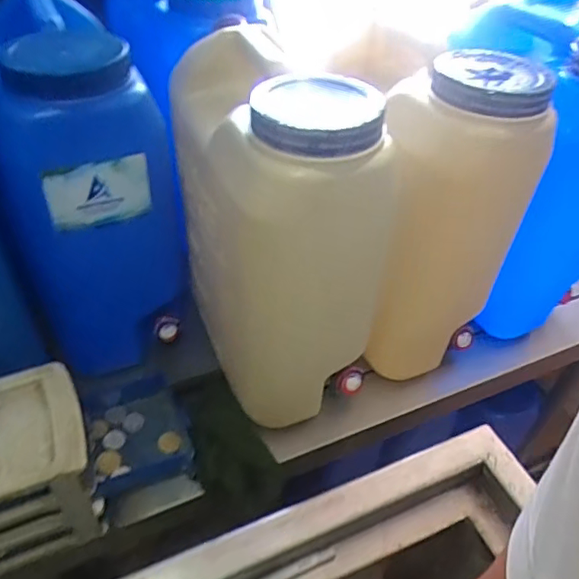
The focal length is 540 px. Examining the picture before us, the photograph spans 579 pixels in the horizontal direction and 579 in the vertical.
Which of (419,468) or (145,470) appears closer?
(419,468)

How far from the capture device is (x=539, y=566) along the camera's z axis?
25.6 cm

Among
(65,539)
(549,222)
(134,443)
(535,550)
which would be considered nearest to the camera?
(535,550)

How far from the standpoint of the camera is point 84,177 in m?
0.54

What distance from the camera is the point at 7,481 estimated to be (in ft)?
1.59

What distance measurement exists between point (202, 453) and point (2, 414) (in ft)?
0.74

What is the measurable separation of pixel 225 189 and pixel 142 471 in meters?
0.32

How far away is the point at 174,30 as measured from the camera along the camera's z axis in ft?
2.34

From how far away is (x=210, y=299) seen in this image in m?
0.65

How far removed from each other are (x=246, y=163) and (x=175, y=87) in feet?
0.66

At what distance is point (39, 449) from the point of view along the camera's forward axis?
1.710 feet

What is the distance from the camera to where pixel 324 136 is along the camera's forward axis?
0.43m

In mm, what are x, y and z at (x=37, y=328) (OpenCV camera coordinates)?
(-310, 48, 669)

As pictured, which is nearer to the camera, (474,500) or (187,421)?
(474,500)

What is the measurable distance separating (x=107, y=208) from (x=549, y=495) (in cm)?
47.5

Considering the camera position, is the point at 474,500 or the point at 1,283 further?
the point at 1,283

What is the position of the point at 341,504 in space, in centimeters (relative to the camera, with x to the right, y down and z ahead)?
(3.8, 15.7, 39.5)

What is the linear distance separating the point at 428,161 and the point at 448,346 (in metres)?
0.32

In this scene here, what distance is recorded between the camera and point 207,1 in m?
0.68

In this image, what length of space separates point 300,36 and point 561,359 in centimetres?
62.6

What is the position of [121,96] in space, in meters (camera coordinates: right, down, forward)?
(-0.161, -0.185, 0.521)

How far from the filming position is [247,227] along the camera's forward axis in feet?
1.63

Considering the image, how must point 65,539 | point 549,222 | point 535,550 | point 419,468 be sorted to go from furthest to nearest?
point 549,222 → point 65,539 → point 419,468 → point 535,550
